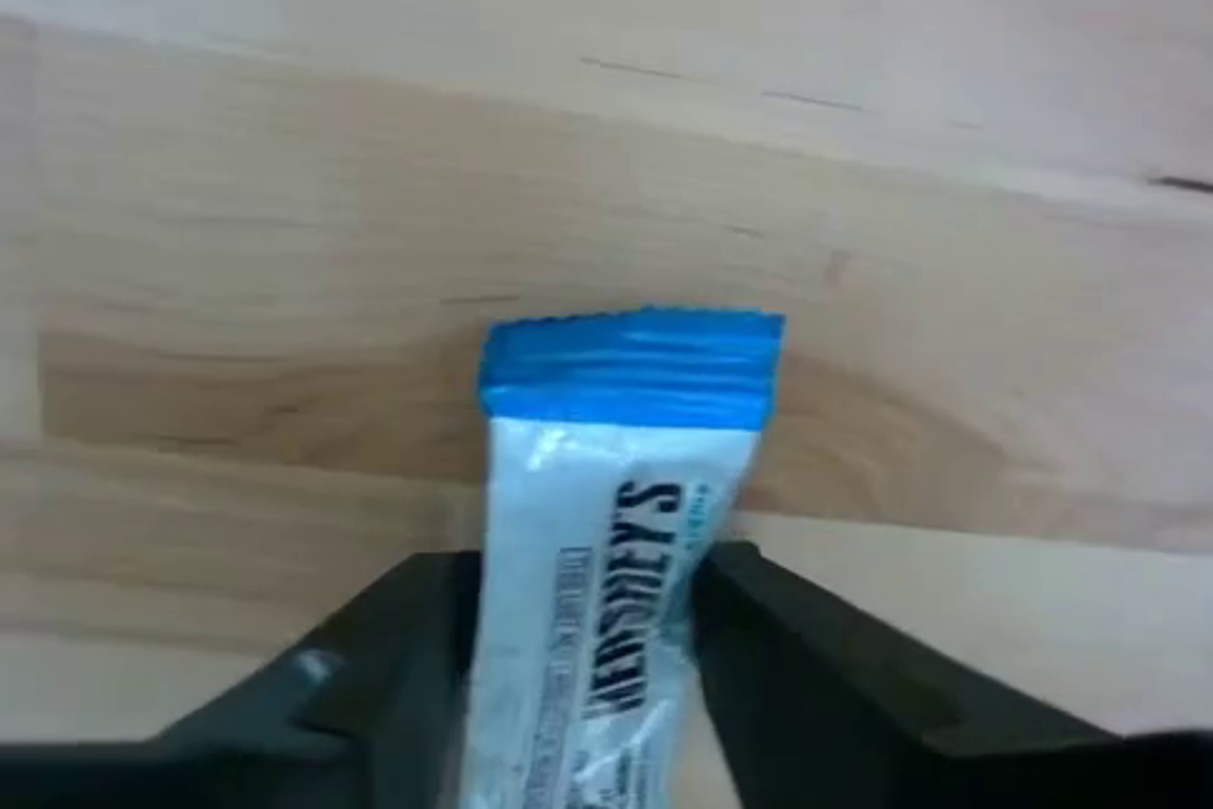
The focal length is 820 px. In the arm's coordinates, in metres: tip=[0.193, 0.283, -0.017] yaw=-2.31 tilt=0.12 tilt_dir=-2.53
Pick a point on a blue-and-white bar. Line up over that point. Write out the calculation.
Blue-and-white bar: at (601, 594)
Where the gripper would land: (595, 577)
Offset right in the picture ≈ -0.004 m
Offset up in the picture ≈ 0.011 m (measured in the arm's xy plane; from this camera angle, the point appears below the landing spot)
Picture right, in the arm's axes = (cos(yaw), sin(yaw)) = (cos(-2.31), sin(-2.31)) = (-0.674, -0.739)
Picture up, in the arm's axes = (-sin(yaw), cos(yaw)) = (0.739, -0.674)
Move = offset right × picture right + offset up × picture up = -0.004 × (-0.674, -0.739) + 0.011 × (0.739, -0.674) = (0.011, -0.004) m
Goal = tip + move = (0.193, 0.283) + (0.011, -0.004) = (0.204, 0.279) m
Length of the move = √(0.011² + (-0.004)²) = 0.012 m
Lined up before moving (within 0.02 m)? 0.012 < 0.02, so yes
